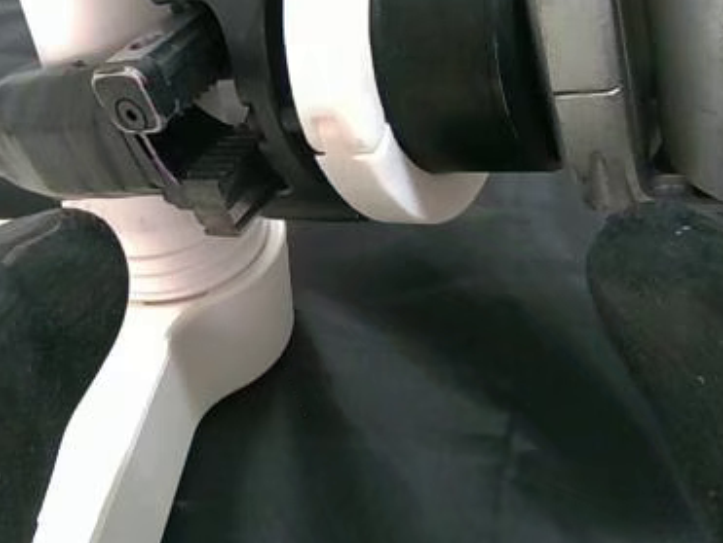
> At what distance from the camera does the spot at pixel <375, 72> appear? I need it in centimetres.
approximately 10.6 centimetres
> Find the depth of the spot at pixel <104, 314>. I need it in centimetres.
approximately 9.2 centimetres
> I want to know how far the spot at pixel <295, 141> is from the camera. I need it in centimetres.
approximately 12.0 centimetres
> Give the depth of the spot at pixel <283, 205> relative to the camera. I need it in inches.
approximately 5.3 inches
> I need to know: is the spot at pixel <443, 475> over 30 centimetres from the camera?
no
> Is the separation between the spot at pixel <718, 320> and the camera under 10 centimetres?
yes
